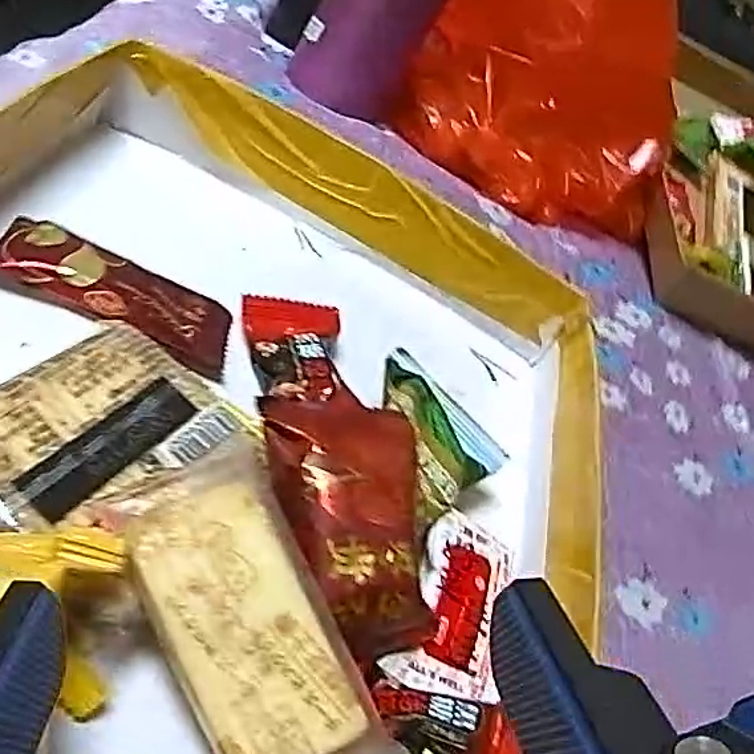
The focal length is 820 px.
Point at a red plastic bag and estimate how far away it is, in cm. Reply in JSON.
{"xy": [556, 41], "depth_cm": 42.2}
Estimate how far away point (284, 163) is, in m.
0.34
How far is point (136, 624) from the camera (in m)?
0.18
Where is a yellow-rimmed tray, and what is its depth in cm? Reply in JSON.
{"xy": [572, 440], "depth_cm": 28.2}
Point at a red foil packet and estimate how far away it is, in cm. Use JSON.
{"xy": [351, 506], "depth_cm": 20.4}
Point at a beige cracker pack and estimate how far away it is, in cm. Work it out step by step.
Location: (251, 639)
Edge pixels: (168, 664), (314, 579)
Span in pixels = √((314 − 168)² + (664 − 579)²) = 169 px
True span ≈ 3.9 cm
Distance from the camera = focal length × true span / span in pixels = 820 × 3.9 / 169 = 18.9 cm
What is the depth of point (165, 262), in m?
0.29
